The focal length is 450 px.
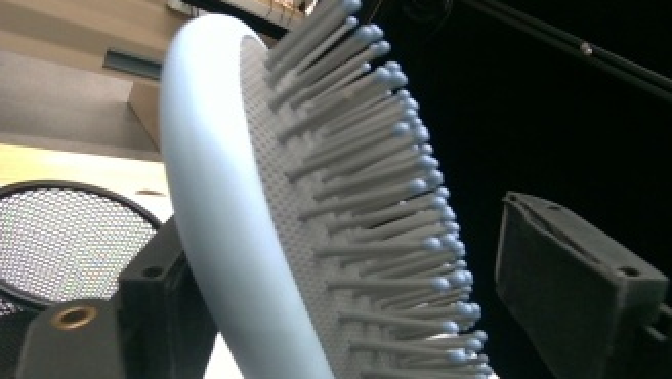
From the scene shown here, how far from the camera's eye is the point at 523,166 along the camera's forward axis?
117.9cm

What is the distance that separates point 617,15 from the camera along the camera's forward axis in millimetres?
1034

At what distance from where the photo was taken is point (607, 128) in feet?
3.370

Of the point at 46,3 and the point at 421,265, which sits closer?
the point at 421,265

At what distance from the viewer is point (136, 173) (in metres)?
0.471

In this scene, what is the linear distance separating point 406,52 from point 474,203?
54.6cm

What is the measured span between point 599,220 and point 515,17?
543 mm

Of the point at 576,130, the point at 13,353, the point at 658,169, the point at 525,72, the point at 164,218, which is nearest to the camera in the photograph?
the point at 13,353

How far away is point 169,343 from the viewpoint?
3.12 inches

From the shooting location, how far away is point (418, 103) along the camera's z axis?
144.9cm

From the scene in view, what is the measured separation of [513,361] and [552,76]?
72.4 centimetres

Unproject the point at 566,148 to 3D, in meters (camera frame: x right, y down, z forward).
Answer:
(0.558, -0.099, 1.096)

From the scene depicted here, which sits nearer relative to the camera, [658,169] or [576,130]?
[658,169]

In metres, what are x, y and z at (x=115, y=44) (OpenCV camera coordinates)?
(-0.661, -0.437, 1.314)

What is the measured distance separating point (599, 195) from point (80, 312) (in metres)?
1.163

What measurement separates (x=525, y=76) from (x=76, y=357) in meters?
1.274

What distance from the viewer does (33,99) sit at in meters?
1.630

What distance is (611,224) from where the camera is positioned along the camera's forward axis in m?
1.019

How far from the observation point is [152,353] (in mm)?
80

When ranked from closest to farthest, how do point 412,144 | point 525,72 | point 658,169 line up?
point 412,144 → point 658,169 → point 525,72

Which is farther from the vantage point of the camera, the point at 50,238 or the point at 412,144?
the point at 50,238

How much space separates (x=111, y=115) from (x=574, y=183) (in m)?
1.705

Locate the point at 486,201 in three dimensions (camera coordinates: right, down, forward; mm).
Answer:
(418, 35, 1253)
